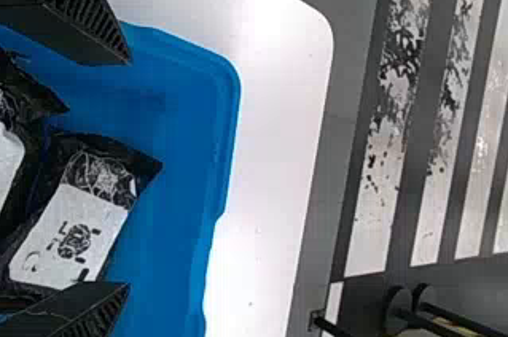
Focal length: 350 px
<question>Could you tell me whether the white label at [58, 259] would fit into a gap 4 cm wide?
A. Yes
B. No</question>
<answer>B</answer>
